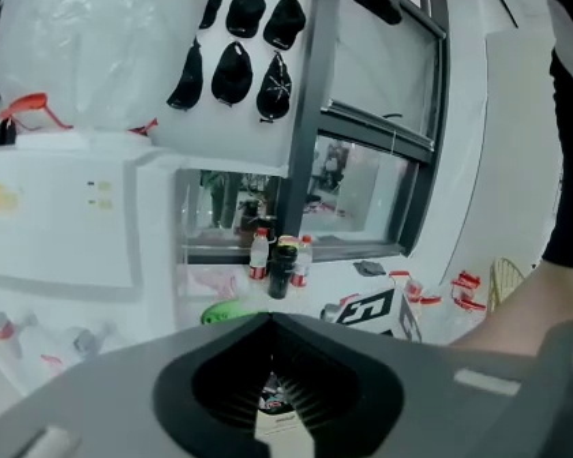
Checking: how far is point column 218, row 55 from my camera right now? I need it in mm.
approx. 578 mm

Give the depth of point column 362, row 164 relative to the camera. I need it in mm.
approx. 1041 mm

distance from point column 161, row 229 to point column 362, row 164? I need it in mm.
approx. 1092 mm

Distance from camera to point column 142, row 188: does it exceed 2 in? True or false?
true

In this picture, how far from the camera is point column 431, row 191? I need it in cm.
approx. 112.1 cm

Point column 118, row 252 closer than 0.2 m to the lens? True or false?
true

